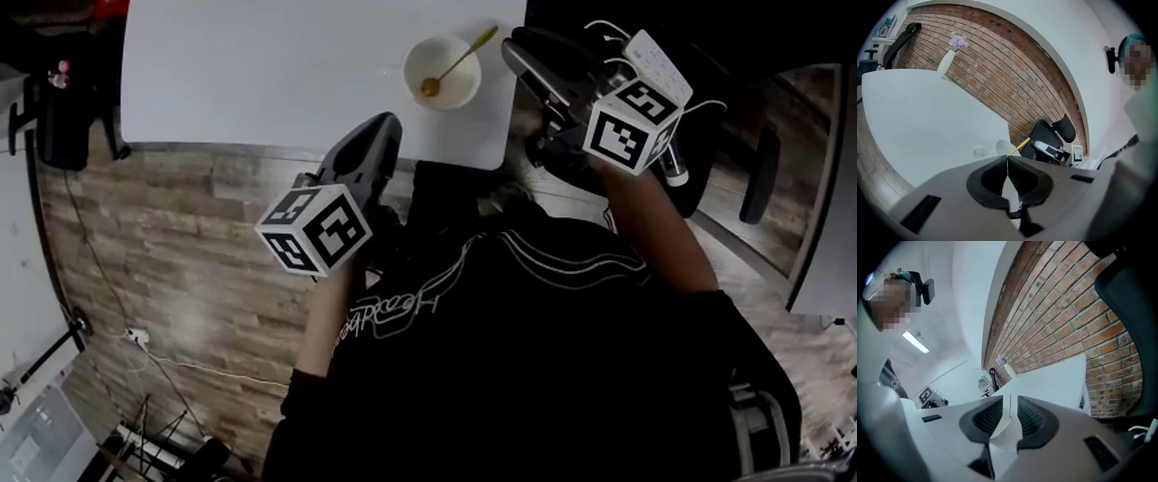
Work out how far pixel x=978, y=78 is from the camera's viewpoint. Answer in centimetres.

50.3 centimeters

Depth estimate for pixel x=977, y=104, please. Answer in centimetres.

51.4 centimeters

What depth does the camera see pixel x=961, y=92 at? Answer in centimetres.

47.2 centimeters

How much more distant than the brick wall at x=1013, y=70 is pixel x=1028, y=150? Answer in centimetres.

13.7 centimeters

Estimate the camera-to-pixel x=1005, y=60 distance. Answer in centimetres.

46.1 centimeters

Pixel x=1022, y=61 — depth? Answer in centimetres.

47.1 centimeters

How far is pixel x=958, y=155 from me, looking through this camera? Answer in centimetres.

16.8 centimeters

